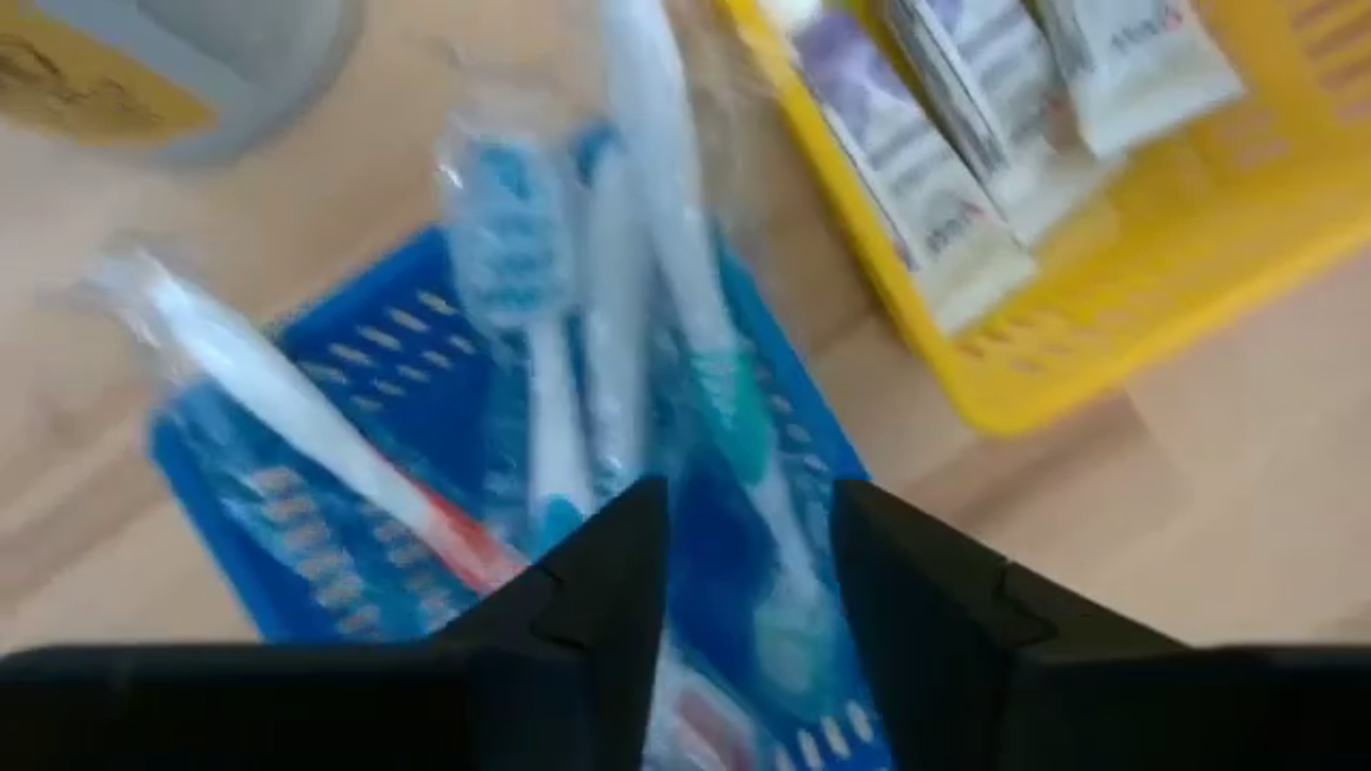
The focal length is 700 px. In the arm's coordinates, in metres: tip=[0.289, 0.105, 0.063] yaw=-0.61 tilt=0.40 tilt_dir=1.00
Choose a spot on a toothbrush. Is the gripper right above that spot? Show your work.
Toothbrush: at (510, 223)
Where the gripper would land: (749, 501)
Error right in the picture ~ -0.039 m
Error up in the picture ~ 0.047 m
Picture right, in the arm's axes = (cos(yaw), sin(yaw)) = (cos(-0.61), sin(-0.61)) = (0.820, -0.573)
Picture up, in the arm's axes = (-sin(yaw), cos(yaw)) = (0.573, 0.820)
Move = error right * picture right + error up * picture up = -0.039 * (0.820, -0.573) + 0.047 * (0.573, 0.820) = (-0.005, 0.061) m
Goal = tip + move = (0.289, 0.105) + (-0.005, 0.061) = (0.284, 0.166) m
Distance to move = sqrt((-0.005)**2 + 0.061**2) = 0.061 m
Lined up (within 0.02 m)? 0.061 >= 0.02, so no
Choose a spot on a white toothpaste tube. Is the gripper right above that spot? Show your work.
White toothpaste tube: at (973, 41)
Where the gripper would land: (749, 501)
Error right in the picture ~ 0.055 m
Error up in the picture ~ 0.103 m
Picture right, in the arm's axes = (cos(yaw), sin(yaw)) = (cos(-0.61), sin(-0.61)) = (0.820, -0.573)
Picture up, in the arm's axes = (-sin(yaw), cos(yaw)) = (0.573, 0.820)
Move = error right * picture right + error up * picture up = 0.055 * (0.820, -0.573) + 0.103 * (0.573, 0.820) = (0.104, 0.053) m
Goal = tip + move = (0.289, 0.105) + (0.104, 0.053) = (0.393, 0.158) m
Distance to move = sqrt(0.104**2 + 0.053**2) = 0.117 m
Lined up (within 0.02 m)? 0.117 >= 0.02, so no
